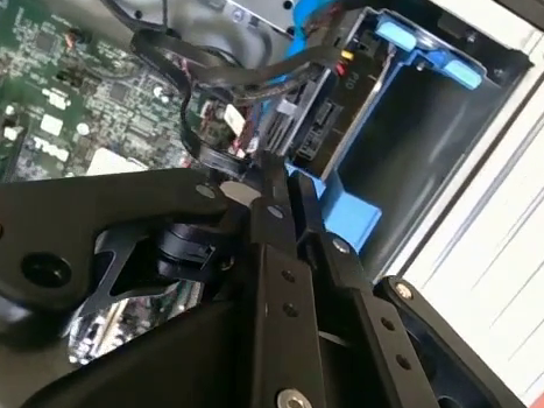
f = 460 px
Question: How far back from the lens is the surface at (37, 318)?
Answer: 0.065 metres

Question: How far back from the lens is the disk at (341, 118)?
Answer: 0.207 metres

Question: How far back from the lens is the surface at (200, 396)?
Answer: 0.069 metres

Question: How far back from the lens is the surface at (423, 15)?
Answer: 0.191 metres

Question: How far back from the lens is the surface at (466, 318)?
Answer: 0.417 metres

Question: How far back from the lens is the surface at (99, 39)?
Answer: 0.322 metres

